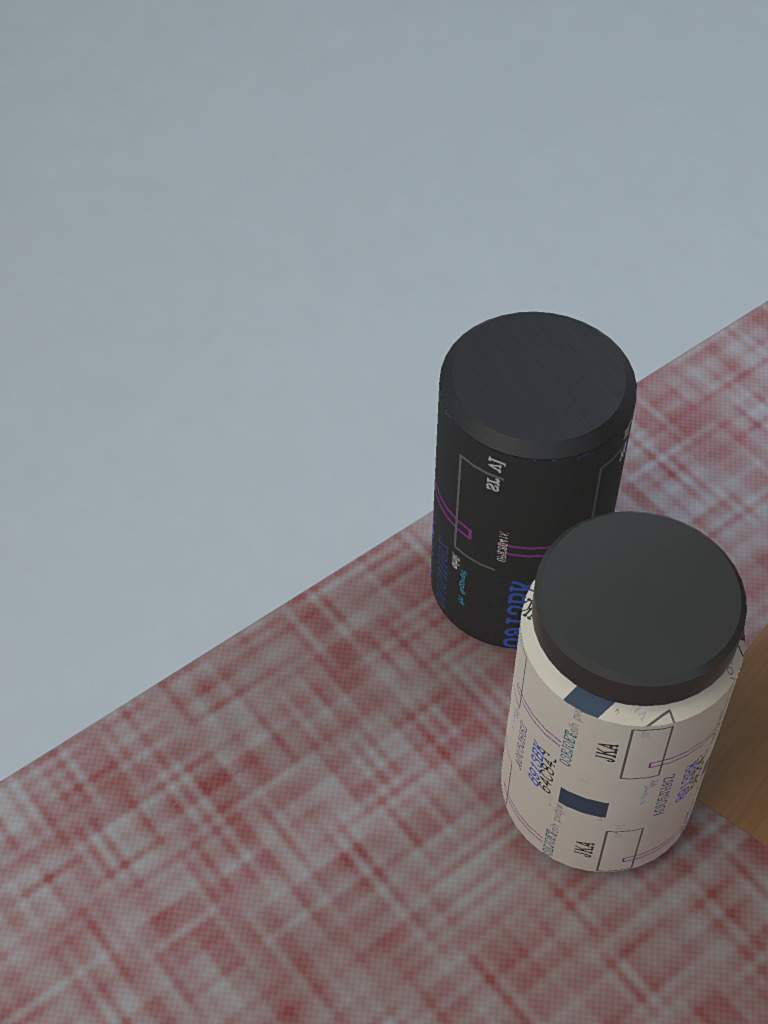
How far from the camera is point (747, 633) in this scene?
0.62m

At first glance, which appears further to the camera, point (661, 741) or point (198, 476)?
point (198, 476)

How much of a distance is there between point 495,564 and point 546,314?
3.52 inches

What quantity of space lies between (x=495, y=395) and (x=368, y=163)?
5.663 ft

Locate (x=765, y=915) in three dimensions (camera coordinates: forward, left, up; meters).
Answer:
(0.551, -0.130, -0.138)

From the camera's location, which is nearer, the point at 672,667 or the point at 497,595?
the point at 672,667

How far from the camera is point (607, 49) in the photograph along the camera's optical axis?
235.1cm

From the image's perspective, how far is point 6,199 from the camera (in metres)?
2.15

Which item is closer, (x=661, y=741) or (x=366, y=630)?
(x=661, y=741)

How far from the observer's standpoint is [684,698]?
470 millimetres

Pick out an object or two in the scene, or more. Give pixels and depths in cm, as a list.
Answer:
- jar (620, 688): 46.3 cm

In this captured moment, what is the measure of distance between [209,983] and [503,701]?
149 millimetres

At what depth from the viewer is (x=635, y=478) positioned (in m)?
0.67

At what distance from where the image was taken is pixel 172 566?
1792mm

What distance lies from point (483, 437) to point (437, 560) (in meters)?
0.09

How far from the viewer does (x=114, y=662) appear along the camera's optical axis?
1717mm

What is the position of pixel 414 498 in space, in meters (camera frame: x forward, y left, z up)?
(1.851, -0.035, 0.016)

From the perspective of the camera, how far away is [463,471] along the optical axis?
542 mm
